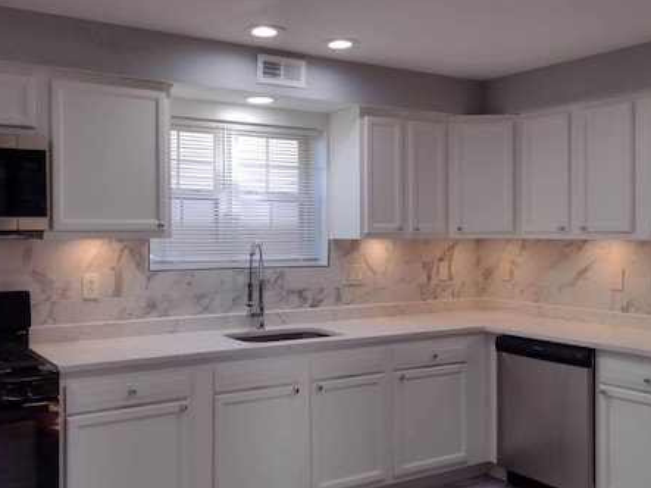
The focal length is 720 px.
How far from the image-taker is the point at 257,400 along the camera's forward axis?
10.6ft

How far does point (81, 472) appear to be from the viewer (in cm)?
277

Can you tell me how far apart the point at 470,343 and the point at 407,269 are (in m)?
0.72

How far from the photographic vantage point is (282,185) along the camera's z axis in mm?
4095

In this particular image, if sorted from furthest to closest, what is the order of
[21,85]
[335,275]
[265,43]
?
[335,275] > [265,43] > [21,85]

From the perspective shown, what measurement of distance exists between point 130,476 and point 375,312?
1.88 m

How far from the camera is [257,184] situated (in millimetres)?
3995

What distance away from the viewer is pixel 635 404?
3.30 metres

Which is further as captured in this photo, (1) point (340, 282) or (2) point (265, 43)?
(1) point (340, 282)

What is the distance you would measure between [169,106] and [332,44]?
0.85m

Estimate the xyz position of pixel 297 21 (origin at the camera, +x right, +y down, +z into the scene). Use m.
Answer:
(-0.12, -0.97, 3.14)

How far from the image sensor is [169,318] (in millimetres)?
3605

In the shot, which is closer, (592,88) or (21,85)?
(21,85)

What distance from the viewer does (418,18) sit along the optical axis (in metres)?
3.13

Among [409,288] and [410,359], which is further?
[409,288]

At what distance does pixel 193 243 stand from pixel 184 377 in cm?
96

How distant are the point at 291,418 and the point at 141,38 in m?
1.86

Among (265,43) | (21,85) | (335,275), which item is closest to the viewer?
(21,85)

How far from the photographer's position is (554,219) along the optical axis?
4.03 metres

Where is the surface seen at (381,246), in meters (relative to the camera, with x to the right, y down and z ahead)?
(0.34, 0.01, 4.40)

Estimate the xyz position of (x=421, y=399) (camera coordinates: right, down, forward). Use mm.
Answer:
(491, 800, 3749)

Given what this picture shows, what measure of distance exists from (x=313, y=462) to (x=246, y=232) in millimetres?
1285

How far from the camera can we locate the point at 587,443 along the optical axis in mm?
3492
